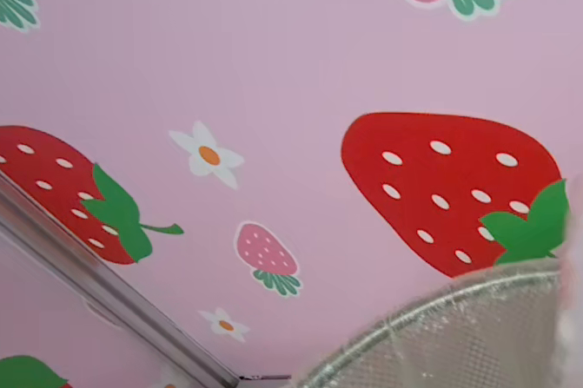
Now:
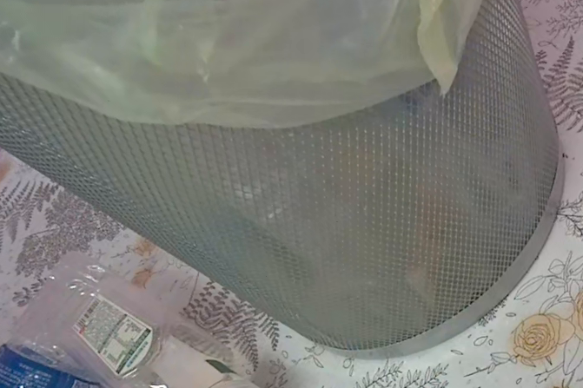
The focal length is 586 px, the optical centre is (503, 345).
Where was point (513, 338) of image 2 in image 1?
out of view
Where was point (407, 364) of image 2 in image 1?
out of view
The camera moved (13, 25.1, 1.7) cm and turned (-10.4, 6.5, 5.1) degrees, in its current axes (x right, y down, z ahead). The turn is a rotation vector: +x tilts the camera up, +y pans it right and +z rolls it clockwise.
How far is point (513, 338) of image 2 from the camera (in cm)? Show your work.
Match in image 1: out of view, so can't triangulate
Depth by eye ~ 32.6 cm
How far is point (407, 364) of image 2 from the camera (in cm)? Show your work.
Match in image 1: out of view, so can't triangulate
Depth by eye ~ 34.7 cm
